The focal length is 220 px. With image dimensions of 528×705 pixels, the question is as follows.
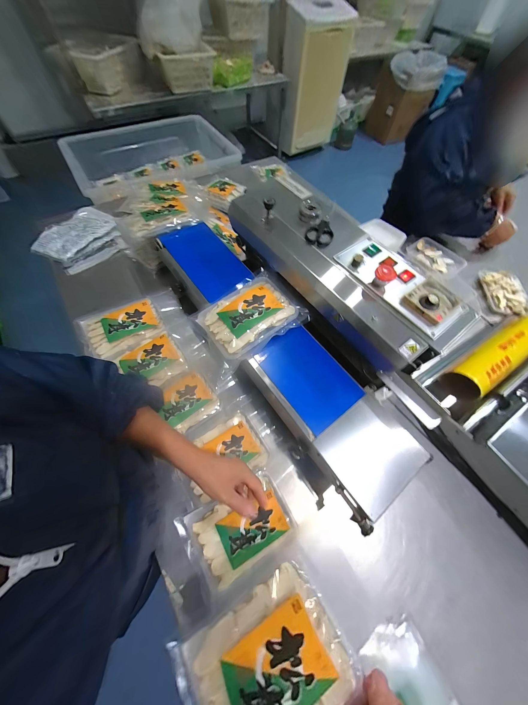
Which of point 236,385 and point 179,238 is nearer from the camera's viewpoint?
point 236,385

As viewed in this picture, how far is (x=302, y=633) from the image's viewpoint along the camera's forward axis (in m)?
0.262

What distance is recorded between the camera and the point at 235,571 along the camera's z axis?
394 mm

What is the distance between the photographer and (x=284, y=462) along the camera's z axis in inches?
19.92

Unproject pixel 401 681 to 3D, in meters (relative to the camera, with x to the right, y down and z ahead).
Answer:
(0.225, 0.540, 0.364)

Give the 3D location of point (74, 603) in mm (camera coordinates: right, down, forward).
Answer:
(-152, 202, 178)

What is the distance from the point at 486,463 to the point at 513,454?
6.4 centimetres

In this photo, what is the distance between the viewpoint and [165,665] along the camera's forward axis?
33.7 centimetres

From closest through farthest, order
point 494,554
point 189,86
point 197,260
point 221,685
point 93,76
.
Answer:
point 221,685 → point 494,554 → point 197,260 → point 93,76 → point 189,86

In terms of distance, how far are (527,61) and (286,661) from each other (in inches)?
67.83

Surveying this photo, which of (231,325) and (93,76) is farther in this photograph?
(93,76)

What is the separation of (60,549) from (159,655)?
36.6cm

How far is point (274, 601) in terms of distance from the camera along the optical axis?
11.51 inches

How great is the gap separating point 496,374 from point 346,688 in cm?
60.4

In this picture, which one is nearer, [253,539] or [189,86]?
[253,539]

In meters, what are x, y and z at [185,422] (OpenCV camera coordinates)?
(-0.178, 0.158, 0.502)

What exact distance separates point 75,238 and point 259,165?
2.829ft

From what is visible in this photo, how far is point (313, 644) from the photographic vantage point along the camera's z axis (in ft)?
0.838

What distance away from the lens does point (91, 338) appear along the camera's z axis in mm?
535

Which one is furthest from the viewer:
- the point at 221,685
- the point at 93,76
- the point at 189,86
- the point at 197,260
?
the point at 189,86

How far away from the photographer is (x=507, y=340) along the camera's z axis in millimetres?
551

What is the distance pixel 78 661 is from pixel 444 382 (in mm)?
782

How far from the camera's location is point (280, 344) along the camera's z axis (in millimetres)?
453
